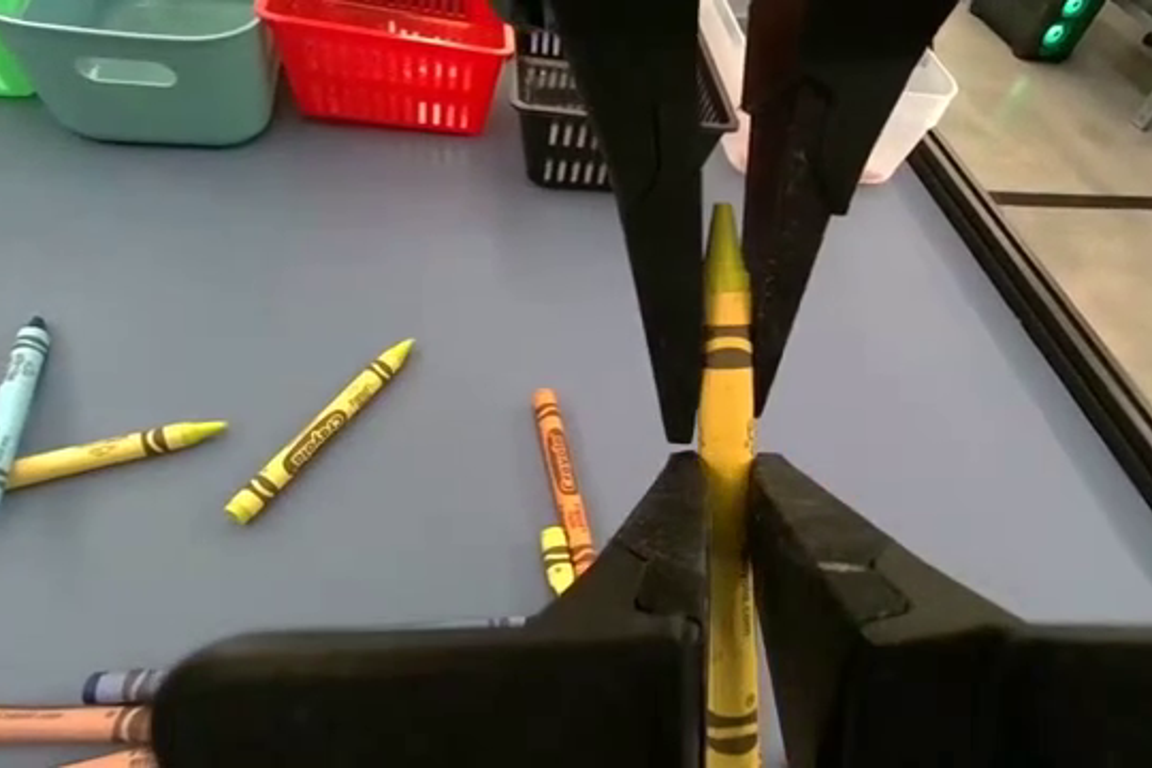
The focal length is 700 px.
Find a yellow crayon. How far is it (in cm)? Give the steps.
Location: (291, 459)
Edge pixels: (233, 518), (412, 339)
Apparent size = √((412 - 233)² + (518 - 339)²) = 253 px
True size ≈ 9.1 cm
Distance = focal length · true size / apparent size = 700 · 9.1 / 253 = 25.2 cm
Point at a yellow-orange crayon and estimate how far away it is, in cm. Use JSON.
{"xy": [551, 536], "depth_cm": 23.9}
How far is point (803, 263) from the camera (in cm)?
10.1
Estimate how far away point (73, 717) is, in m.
0.180
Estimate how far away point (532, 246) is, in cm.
33.7
